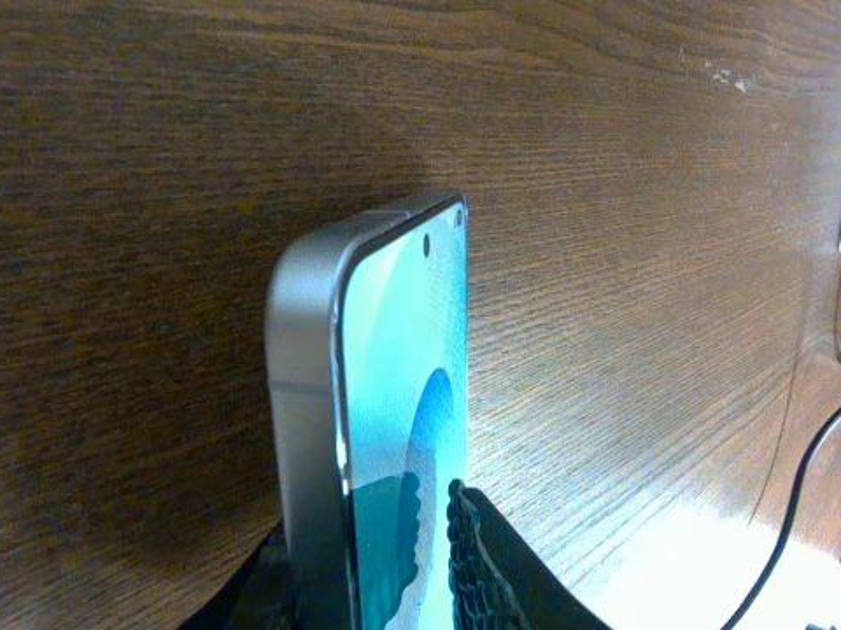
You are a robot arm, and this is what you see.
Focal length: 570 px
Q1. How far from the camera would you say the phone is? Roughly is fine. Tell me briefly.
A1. Looks like 66 millimetres.

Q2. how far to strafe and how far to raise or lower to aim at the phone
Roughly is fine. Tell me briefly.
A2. Go 3 millimetres left and 46 millimetres up.

